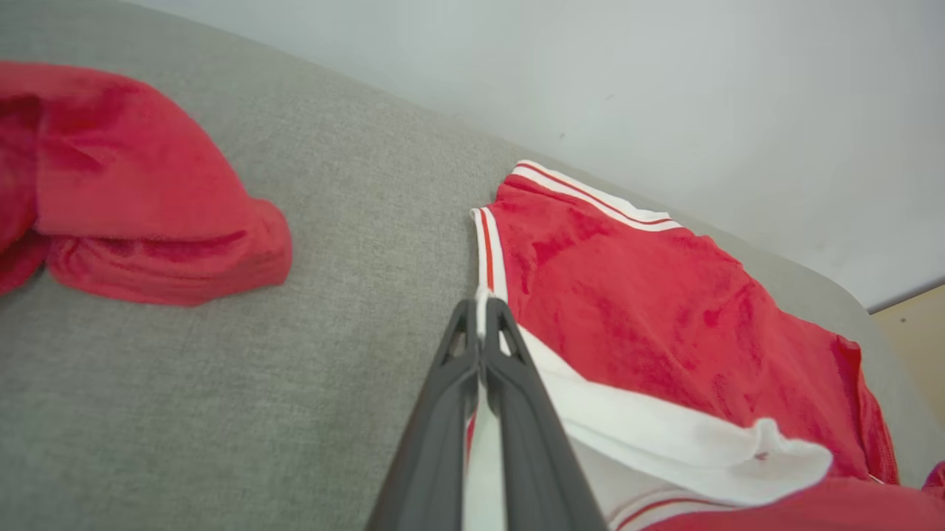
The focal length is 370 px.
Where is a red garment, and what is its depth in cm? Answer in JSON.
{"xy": [129, 209], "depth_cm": 11.6}
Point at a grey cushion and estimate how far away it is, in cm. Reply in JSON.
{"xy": [208, 417], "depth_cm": 12.4}
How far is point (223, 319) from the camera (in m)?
0.142
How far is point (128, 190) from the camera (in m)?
0.117
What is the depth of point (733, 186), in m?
0.707
